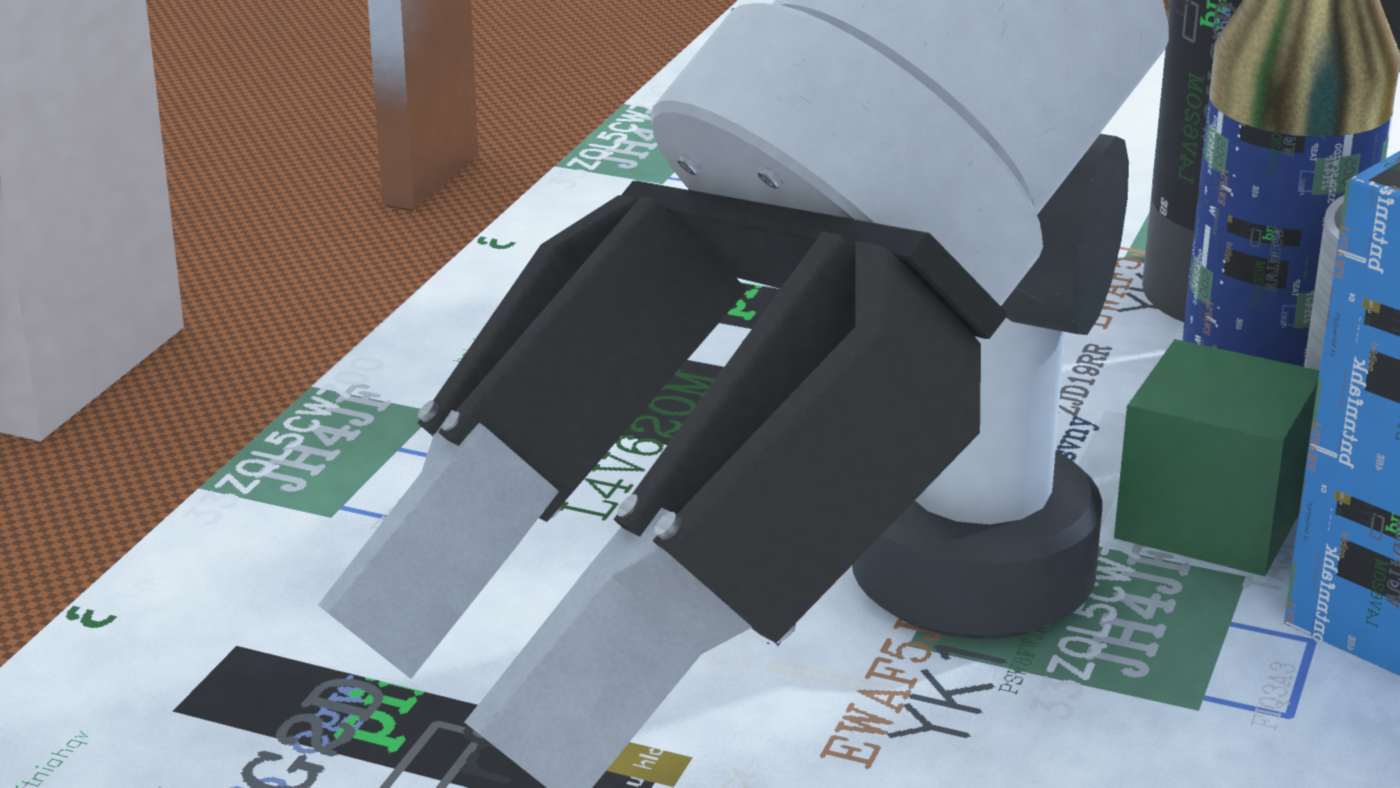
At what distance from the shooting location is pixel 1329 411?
2.420 ft

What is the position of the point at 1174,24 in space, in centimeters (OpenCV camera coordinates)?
(18.1, -14.1, 92.5)

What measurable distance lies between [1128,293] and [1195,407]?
0.637 feet

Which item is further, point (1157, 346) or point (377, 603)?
point (1157, 346)

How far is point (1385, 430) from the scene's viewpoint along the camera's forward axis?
0.726 metres

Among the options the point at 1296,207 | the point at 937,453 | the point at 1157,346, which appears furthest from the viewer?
the point at 1157,346

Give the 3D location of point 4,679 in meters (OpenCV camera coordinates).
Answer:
(-0.216, 0.089, 0.754)

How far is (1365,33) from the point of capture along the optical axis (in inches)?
32.69

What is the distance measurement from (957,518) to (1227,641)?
9.5 cm

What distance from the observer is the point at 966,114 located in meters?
0.430

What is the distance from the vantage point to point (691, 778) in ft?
2.334

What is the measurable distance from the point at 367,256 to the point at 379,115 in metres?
0.199

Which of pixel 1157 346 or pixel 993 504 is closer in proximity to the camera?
pixel 993 504

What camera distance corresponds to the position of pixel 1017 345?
73.8 cm

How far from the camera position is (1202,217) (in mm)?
881

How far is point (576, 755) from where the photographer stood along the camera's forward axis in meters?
0.399

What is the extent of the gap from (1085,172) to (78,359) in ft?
7.154

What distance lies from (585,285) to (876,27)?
0.083 m

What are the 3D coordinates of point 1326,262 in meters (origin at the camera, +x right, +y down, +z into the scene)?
(0.209, -0.044, 0.809)

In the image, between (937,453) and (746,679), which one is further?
(746,679)

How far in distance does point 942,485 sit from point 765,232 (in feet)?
1.100

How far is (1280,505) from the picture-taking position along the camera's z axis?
801 millimetres

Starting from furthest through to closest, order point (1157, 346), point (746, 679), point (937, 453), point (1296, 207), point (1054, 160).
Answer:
point (1157, 346)
point (1296, 207)
point (746, 679)
point (1054, 160)
point (937, 453)
